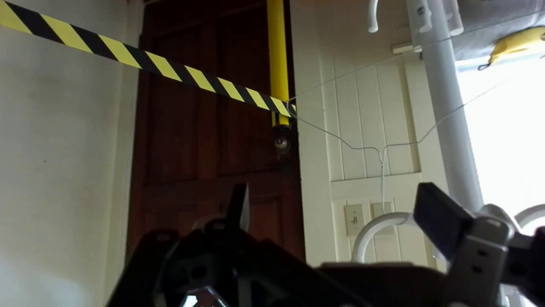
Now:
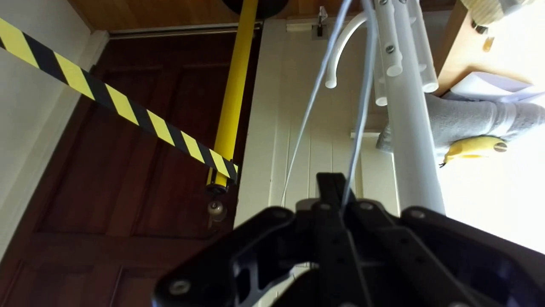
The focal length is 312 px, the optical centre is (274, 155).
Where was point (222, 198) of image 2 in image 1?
[284, 133]
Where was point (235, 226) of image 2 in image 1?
[300, 154]
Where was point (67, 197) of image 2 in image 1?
[158, 156]
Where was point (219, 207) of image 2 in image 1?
[284, 142]
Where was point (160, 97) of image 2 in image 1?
[206, 52]
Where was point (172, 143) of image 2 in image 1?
[242, 100]
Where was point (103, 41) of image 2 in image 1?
[141, 8]
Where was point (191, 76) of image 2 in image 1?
[228, 24]
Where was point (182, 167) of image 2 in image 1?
[243, 113]
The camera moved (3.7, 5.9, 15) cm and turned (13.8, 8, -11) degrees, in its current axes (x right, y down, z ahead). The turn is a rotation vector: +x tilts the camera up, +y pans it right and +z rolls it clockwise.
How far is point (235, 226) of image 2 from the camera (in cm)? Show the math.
In image 1: (300, 154)
Lens distortion: small
Corrected for the turn = (300, 154) rotated by (-13.8, -8, 11) degrees = (249, 231)
Parallax in x = 249 - 235 = 14 px
Pixels from centre = 249 - 274 = -25 px
Depth = (focal length × move right - pixels from centre × move ahead) / parallax = (312 × 3.7 - (-25) × 15) / 14 = (1154.4 - (-375)) / 14 = 1529.4 / 14 = 109.2 cm
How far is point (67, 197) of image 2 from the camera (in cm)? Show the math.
In image 1: (158, 156)
Lens distortion: small
Corrected for the turn = (158, 156) rotated by (-13.8, -8, 11) degrees = (97, 206)
Parallax in x = 97 - 67 = 30 px
Pixels from centre = 97 - 274 = -177 px
Depth = (focal length × move right - pixels from centre × move ahead) / parallax = (312 × 3.7 - (-177) × 15) / 30 = (1154.4 - (-2655)) / 30 = 3809.4 / 30 = 127.0 cm
